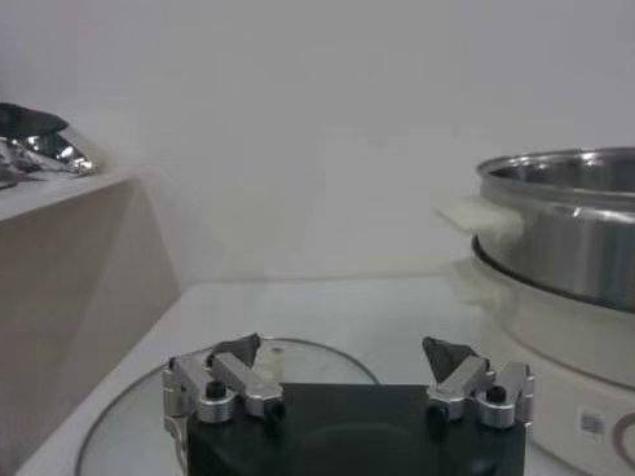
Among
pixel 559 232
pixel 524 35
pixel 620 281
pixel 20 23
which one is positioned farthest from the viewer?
pixel 20 23

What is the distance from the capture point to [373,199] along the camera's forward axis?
2.282ft

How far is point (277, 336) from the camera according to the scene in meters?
0.555

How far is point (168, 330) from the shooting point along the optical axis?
60.2cm

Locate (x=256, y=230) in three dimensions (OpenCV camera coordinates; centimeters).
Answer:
(-10.3, -1.2, 72.8)

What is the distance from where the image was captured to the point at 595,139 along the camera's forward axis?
2.108ft

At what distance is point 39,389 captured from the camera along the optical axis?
0.856m

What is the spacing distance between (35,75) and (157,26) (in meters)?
0.221

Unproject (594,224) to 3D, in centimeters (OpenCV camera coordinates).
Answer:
(17.4, -0.8, 26.3)

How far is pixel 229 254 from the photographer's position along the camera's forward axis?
744 mm

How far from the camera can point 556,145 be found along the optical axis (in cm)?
64.9

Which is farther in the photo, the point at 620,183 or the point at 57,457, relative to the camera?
the point at 620,183

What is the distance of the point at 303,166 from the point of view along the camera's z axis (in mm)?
693

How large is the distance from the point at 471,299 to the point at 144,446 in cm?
32.2

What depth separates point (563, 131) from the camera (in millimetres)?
644

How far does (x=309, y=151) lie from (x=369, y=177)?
104 millimetres

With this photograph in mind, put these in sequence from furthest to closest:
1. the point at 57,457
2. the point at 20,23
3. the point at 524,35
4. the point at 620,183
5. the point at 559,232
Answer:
the point at 20,23
the point at 524,35
the point at 620,183
the point at 57,457
the point at 559,232

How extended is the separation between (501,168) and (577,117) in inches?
12.48

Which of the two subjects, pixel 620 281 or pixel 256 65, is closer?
pixel 620 281

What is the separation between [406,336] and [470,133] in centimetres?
33.3

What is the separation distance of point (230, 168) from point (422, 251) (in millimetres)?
345

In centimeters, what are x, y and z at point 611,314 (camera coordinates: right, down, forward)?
(18.1, 4.7, 25.7)

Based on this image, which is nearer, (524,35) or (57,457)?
(57,457)
